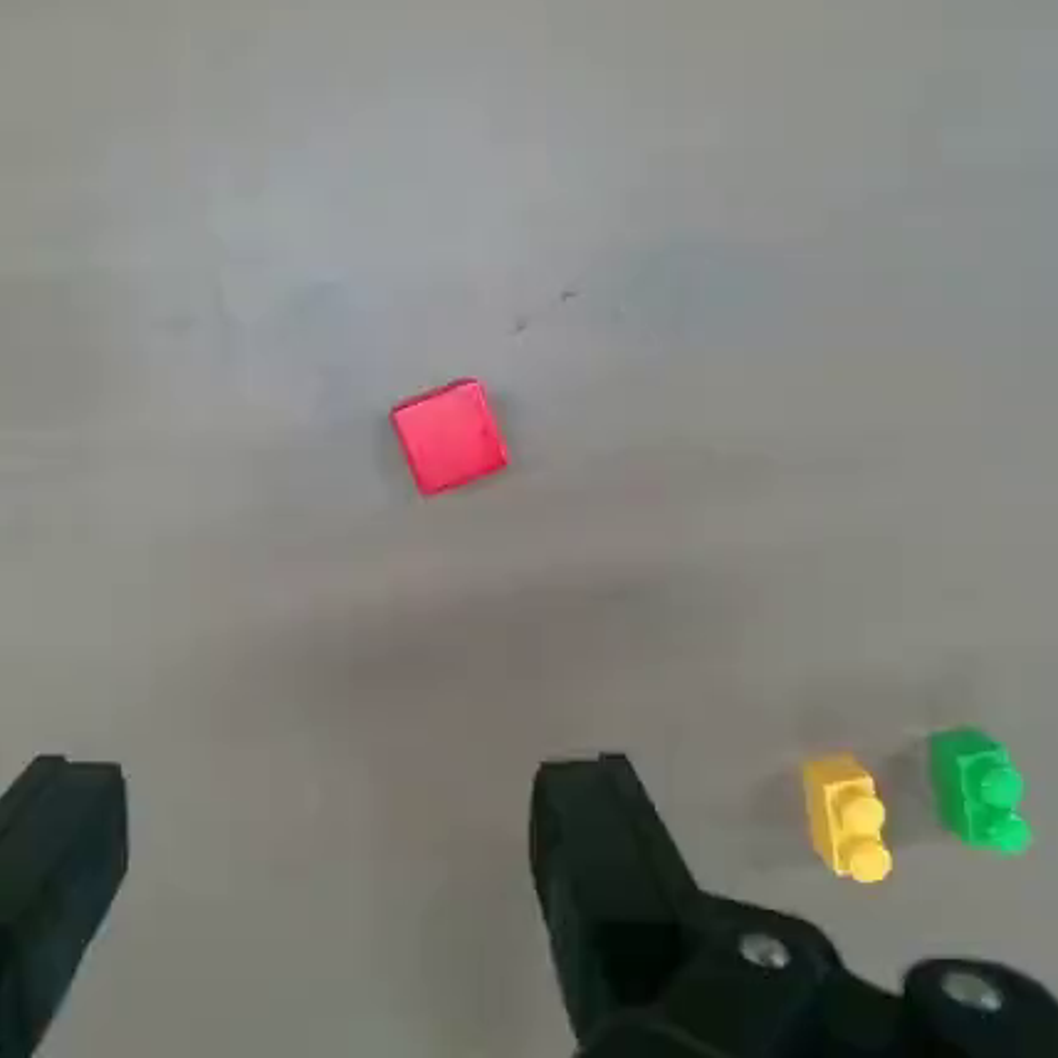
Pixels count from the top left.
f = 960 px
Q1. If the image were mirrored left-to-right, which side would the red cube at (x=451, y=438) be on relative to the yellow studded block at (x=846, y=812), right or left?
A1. Right

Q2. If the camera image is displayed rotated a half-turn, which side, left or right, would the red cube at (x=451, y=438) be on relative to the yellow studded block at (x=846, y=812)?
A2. Right

